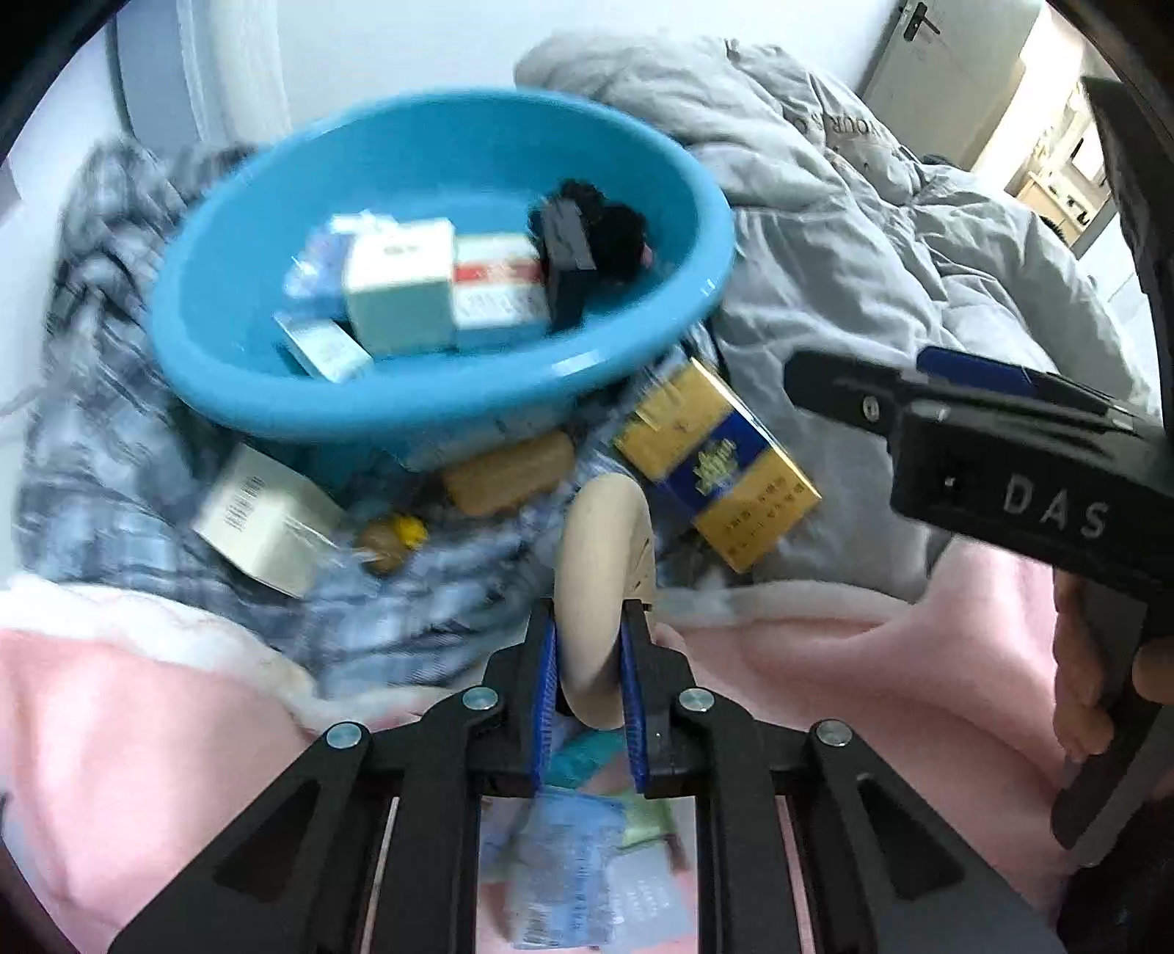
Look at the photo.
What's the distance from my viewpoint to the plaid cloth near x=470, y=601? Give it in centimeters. approx. 19 centimeters
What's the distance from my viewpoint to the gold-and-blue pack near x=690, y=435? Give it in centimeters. approx. 19 centimeters
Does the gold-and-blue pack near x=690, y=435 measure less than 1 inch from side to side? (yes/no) no
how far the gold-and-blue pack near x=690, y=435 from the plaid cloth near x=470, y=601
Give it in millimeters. approx. 123 millimeters
